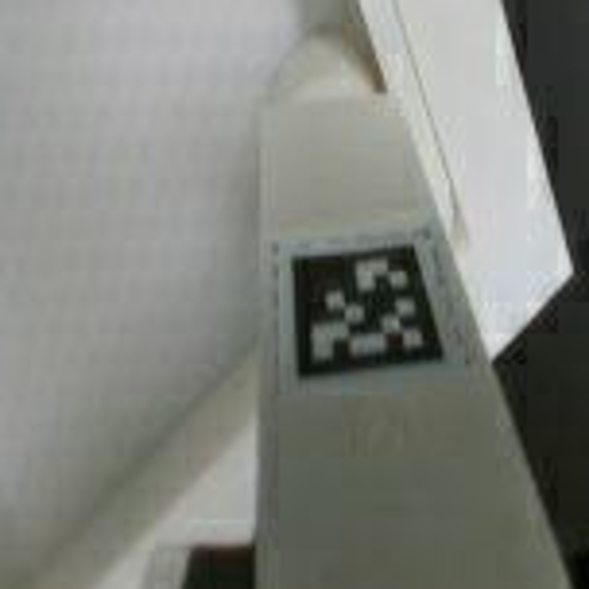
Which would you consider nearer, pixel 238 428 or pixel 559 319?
pixel 238 428

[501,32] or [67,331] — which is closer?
[501,32]

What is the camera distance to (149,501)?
0.587 ft

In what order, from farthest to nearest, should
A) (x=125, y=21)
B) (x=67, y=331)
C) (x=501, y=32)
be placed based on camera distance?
(x=67, y=331) → (x=125, y=21) → (x=501, y=32)

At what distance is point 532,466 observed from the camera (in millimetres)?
200

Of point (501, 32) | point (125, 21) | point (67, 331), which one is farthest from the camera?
point (67, 331)

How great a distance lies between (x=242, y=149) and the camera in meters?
0.171

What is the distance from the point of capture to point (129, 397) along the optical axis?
18.8 centimetres

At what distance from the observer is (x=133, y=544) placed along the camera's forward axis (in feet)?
0.570

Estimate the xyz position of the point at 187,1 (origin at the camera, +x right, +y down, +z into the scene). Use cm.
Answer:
(-2.8, -4.3, 16.1)

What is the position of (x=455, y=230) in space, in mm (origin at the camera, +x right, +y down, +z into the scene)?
(41, -9, 154)

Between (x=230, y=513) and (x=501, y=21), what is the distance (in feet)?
0.328

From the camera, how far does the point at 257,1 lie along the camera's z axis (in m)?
0.161

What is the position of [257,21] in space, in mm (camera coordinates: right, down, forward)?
(-10, -41, 162)

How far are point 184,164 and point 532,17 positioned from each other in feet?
0.327

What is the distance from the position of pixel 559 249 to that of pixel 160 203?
108 mm

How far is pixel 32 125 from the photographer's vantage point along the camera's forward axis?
0.553 feet

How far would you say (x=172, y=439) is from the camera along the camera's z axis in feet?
0.616

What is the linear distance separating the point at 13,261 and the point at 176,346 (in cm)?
4.6

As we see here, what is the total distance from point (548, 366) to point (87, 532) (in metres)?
0.147

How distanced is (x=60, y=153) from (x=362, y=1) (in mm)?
87

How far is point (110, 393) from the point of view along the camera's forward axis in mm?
188
